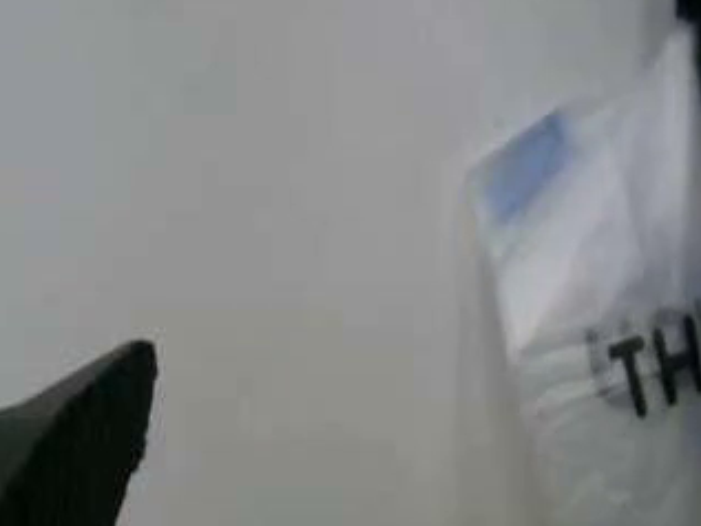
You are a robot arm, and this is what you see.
Question: distance the bag at <644, 518> and point <531, 62>
Round it.
Answer: 17 centimetres

Question: distance camera the bag at <644, 518>
Round it.
Answer: 32 centimetres

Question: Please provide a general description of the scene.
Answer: The photo is a blurry view of a plain, pale grey surface. A white, wrinkled plastic bag with a blue corner patch and dark printed lettering lies on the right, partly out of frame. A dark, pointed shape, probably a finger of the gripper, enters from the lower left.

Question: camera to point <49, 109> distance pls
Round it.
Answer: 34 centimetres

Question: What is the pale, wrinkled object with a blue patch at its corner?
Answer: A white plastic bag or package

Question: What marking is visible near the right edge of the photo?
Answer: Dark capital letters reading "TH" are visible, with the rest of the text cut off by the edge of the photo.

Question: If I'm looking through this camera, how far away is point <511, 434>? Round it.
Answer: 35 centimetres

